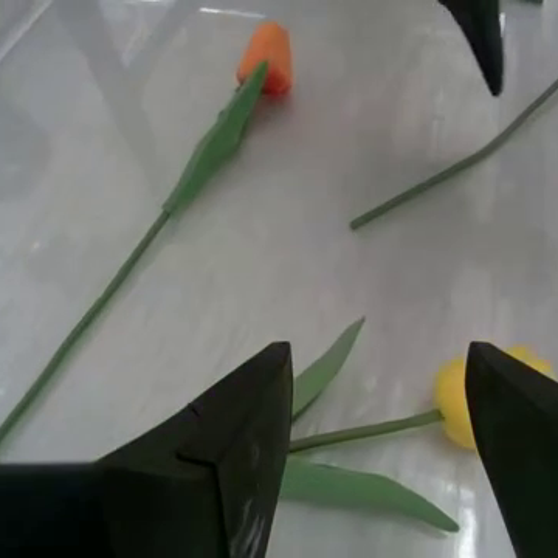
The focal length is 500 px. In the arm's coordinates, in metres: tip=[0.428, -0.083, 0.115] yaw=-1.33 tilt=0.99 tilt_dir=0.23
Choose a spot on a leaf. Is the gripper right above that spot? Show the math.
Leaf: at (324, 485)
Where the gripper would land: (359, 491)
Gap right in the picture ~ -0.014 m
Gap up in the picture ~ 0.002 m
Picture right, in the arm's axes = (cos(yaw), sin(yaw)) = (cos(-1.33), sin(-1.33)) = (0.238, -0.971)
Picture up, in the arm's axes = (-sin(yaw), cos(yaw)) = (0.971, 0.238)
Move = gap right * picture right + gap up * picture up = -0.014 * (0.238, -0.971) + 0.002 * (0.971, 0.238) = (-0.001, 0.014) m
Goal = tip + move = (0.428, -0.083) + (-0.001, 0.014) = (0.427, -0.069) m
Length of the move = sqrt((-0.001)**2 + 0.014**2) = 0.014 m
Lined up (within 0.02 m)? 0.014 < 0.02, so yes
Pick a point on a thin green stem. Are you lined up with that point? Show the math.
Thin green stem: at (53, 366)
Where the gripper would land: (359, 491)
Gap right in the picture ~ -0.141 m
Gap up in the picture ~ 0.055 m
Picture right, in the arm's axes = (cos(yaw), sin(yaw)) = (cos(-1.33), sin(-1.33)) = (0.238, -0.971)
Picture up, in the arm's axes = (-sin(yaw), cos(yaw)) = (0.971, 0.238)
Move = gap right * picture right + gap up * picture up = -0.141 * (0.238, -0.971) + 0.055 * (0.971, 0.238) = (0.020, 0.150) m
Goal = tip + move = (0.428, -0.083) + (0.020, 0.150) = (0.448, 0.067) m
Length of the move = sqrt(0.020**2 + 0.150**2) = 0.151 m
Lined up (within 0.02 m)? 0.151 >= 0.02, so no
